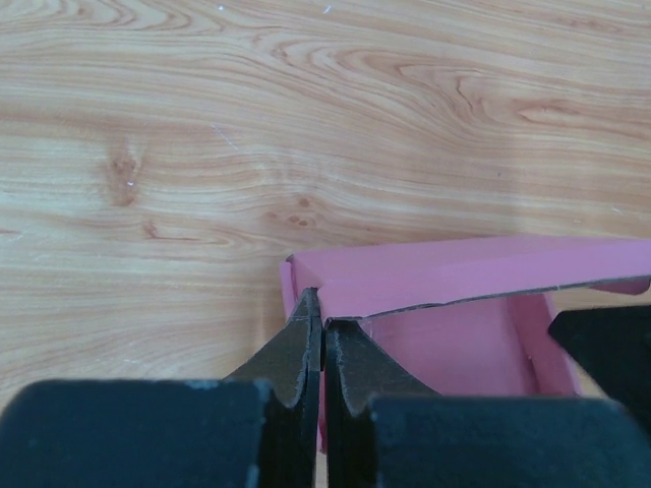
Would the point at column 295, row 237 be farther from the viewpoint than the point at column 274, row 373? Reply YES or NO.

YES

please estimate depth for the point at column 260, row 307
(Unit: inches)

Roughly 8.5 in.

does the point at column 34, row 295 sit closer to the lens than the point at column 613, row 214 does
Reply YES or NO.

YES

Under 13 in from the camera, the point at column 546, row 208? Reply YES or NO.

YES

